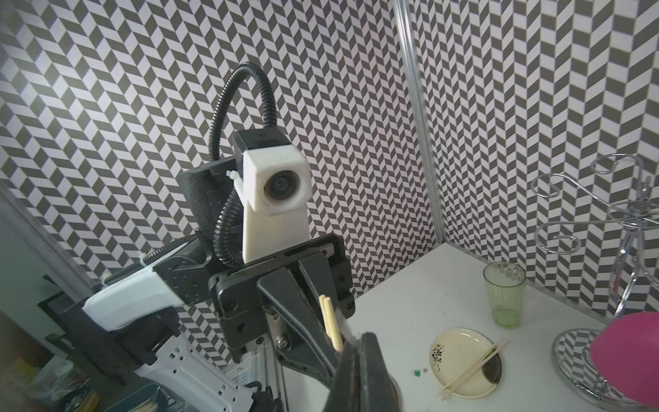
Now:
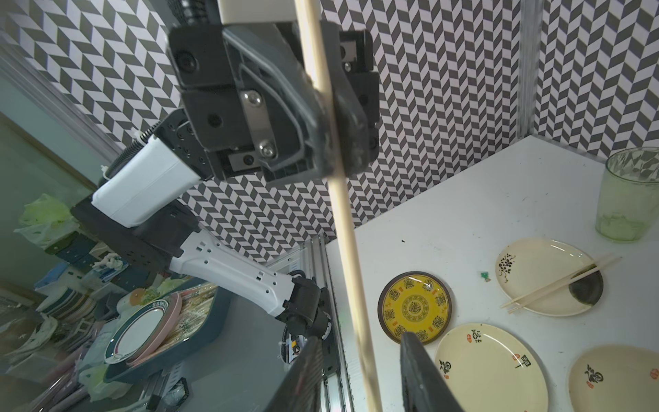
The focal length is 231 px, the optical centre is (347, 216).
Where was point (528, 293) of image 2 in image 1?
[454, 379]
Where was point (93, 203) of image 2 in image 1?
moved
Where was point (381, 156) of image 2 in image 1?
hidden
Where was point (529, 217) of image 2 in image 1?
[450, 310]
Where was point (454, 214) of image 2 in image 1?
[396, 309]
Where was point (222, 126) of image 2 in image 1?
moved
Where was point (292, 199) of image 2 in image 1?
hidden
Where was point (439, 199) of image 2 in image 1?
[384, 295]
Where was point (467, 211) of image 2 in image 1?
[406, 306]
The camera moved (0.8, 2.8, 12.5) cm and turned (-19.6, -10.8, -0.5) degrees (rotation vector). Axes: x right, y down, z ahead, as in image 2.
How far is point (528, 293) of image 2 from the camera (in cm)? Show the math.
Same point in image 1: (454, 379)
Lens distortion: small, but non-square pixels can throw off triangulation
Depth by eye ≈ 41.8 cm
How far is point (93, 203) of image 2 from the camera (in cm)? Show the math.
Same point in image 1: it moved, so can't triangulate
Depth by eye ≈ 27.7 cm
